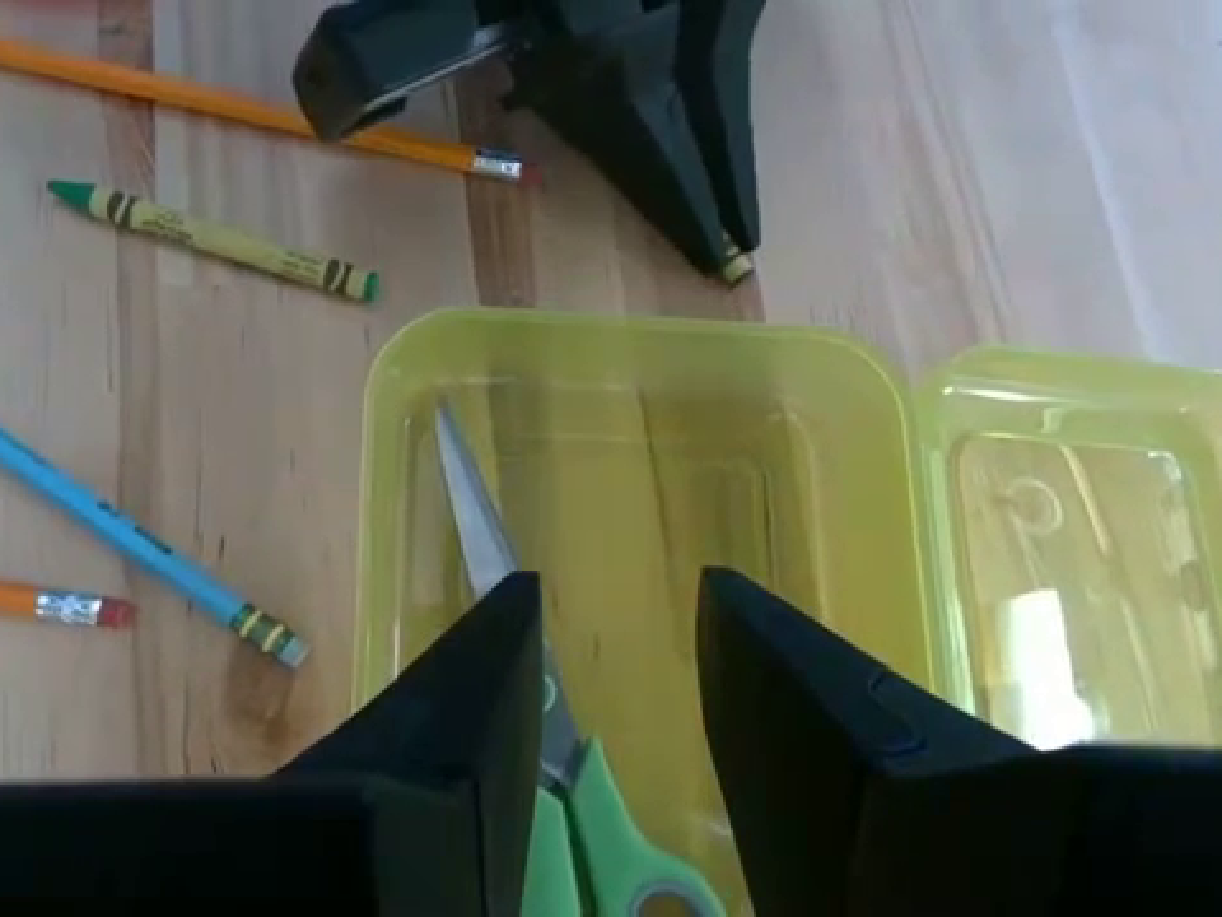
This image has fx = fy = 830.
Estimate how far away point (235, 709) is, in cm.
20.8
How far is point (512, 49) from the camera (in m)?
0.22
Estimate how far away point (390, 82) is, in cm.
19.5
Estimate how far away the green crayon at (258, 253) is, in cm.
22.6
